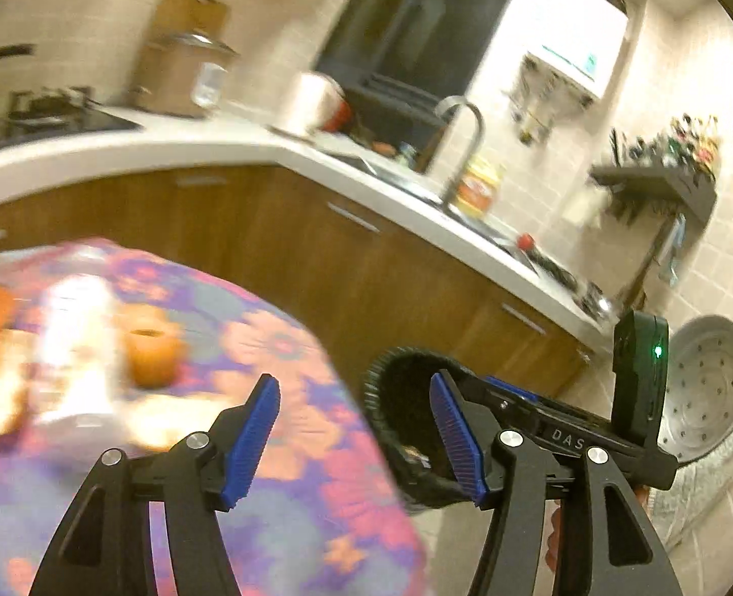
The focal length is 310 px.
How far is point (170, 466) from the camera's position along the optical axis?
0.192 feet

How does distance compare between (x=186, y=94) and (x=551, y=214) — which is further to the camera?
(x=551, y=214)

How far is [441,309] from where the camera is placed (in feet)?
2.533

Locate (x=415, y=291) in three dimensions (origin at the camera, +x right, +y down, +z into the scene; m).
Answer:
(0.124, -0.017, 0.775)

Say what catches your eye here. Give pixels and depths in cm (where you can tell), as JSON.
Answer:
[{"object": "floral-cloth table", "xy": [279, 498], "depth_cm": 18.3}, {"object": "orange peel cup", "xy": [153, 355], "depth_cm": 19.1}, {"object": "white counter", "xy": [305, 153], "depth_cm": 74.6}, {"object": "metal steamer tray", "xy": [712, 386]}, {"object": "tap", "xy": [479, 130], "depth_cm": 90.4}, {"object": "black-lined bin", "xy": [391, 371], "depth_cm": 48.9}]

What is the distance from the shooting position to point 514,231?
3.742 feet

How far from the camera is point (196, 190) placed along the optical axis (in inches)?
21.90

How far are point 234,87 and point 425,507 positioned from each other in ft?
4.853

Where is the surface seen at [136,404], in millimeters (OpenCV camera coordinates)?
(-162, 75, 167)

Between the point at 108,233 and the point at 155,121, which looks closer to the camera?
the point at 108,233

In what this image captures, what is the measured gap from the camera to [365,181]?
0.721 metres

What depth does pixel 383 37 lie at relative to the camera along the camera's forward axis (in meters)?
1.039

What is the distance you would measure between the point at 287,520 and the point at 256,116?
1.282 m

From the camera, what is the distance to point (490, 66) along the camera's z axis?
0.930 meters

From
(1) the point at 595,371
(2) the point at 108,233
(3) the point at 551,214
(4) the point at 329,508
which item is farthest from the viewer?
(3) the point at 551,214

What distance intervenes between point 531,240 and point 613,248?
34.0 cm

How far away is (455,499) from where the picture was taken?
30.8 centimetres

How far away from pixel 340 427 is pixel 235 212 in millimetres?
667
